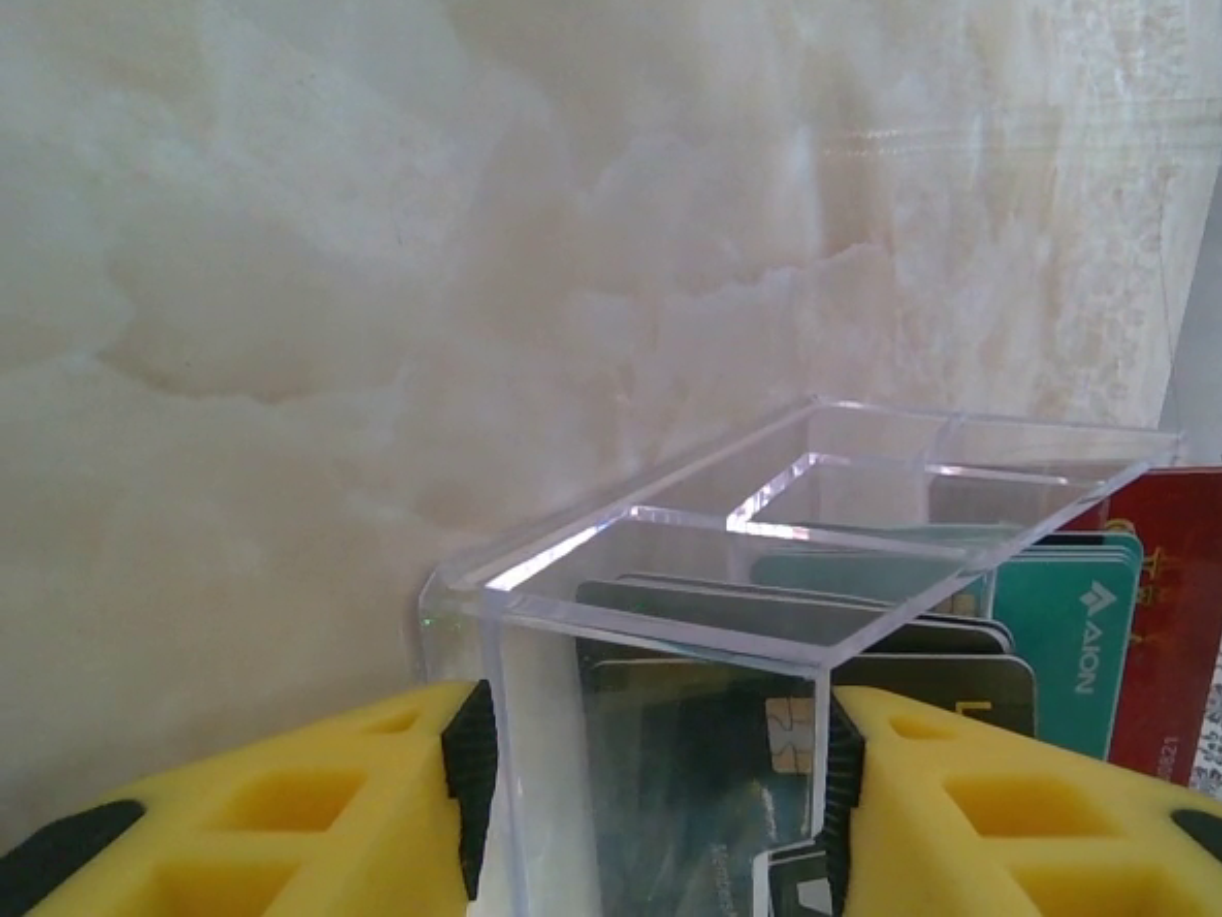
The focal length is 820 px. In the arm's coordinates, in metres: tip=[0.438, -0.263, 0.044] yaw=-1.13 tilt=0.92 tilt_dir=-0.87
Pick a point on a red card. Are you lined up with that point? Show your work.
Red card: pixel (1185, 515)
Going straight down, the gripper lands at: (504, 653)
Error right in the image ≈ 0.088 m
Error up in the image ≈ 0.009 m
Image right, in the arm's axes = (cos(yaw), sin(yaw)) = (cos(-1.13), sin(-1.13)) = (0.427, -0.904)
Image up, in the arm's axes = (-sin(yaw), cos(yaw)) = (0.904, 0.427)
Move = error right × image right + error up × image up = 0.088 × (0.427, -0.904) + 0.009 × (0.904, 0.427) = (0.046, -0.076) m
Target = tip + move = (0.438, -0.263) + (0.046, -0.076) = (0.484, -0.339) m
Length of the move = √(0.046² + (-0.076)²) = 0.089 m
Lined up (within 0.02 m)? 0.089 ≥ 0.02, so no
